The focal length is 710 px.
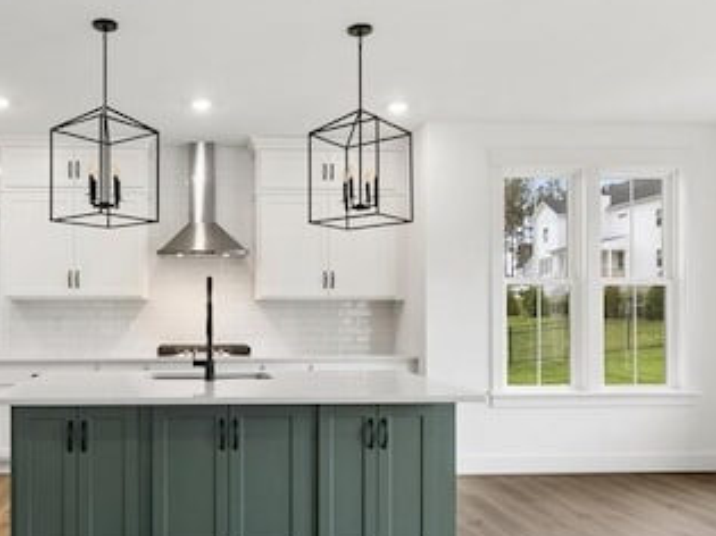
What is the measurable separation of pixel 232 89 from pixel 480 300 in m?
2.54

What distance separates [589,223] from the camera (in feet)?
20.0

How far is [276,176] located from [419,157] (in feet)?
3.83

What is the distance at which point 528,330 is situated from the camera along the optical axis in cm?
601

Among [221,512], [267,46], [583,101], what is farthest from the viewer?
[583,101]

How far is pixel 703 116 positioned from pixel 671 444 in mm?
2530

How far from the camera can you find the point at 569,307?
6.10 meters

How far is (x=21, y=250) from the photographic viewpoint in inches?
218

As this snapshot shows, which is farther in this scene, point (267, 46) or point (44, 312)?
point (44, 312)

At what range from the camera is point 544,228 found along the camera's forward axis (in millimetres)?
6118

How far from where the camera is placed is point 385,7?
3.60 meters

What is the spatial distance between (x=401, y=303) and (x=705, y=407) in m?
2.48

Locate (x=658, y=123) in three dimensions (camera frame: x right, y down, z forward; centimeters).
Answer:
(228, -111, 618)

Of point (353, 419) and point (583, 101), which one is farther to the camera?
point (583, 101)

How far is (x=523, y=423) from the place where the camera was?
19.1 ft

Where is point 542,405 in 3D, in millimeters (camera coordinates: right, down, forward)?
(1390, 1088, 5868)

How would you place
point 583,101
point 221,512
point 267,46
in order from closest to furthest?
point 221,512 < point 267,46 < point 583,101

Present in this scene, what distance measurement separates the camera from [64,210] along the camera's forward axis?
5645 mm

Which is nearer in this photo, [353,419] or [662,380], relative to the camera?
[353,419]

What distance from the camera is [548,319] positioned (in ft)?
19.9

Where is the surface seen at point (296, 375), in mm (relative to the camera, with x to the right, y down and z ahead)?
(-343, 585, 3819)

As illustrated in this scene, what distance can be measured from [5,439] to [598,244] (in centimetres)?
493

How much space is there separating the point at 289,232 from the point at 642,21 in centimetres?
297
